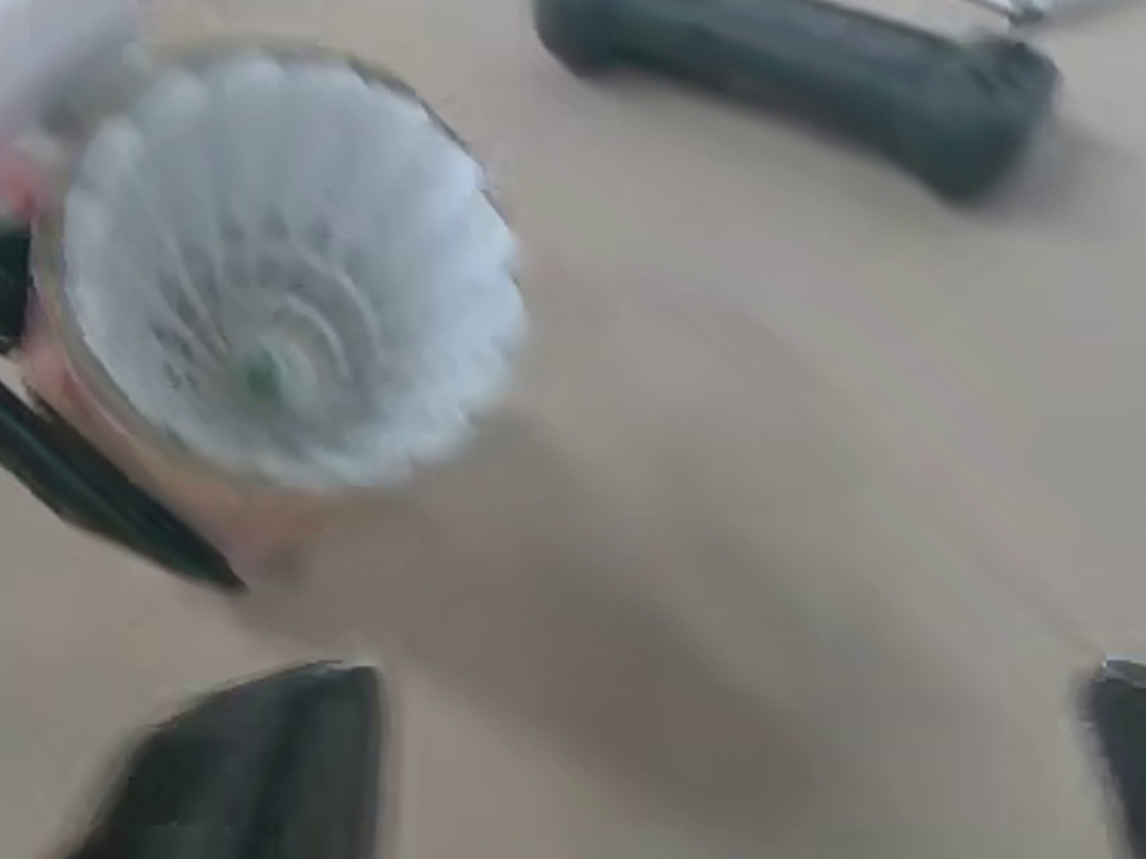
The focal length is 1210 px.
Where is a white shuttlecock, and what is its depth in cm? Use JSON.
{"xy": [273, 261], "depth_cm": 19.9}
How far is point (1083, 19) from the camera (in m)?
0.55
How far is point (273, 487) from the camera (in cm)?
19.0
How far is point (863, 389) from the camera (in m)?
0.36
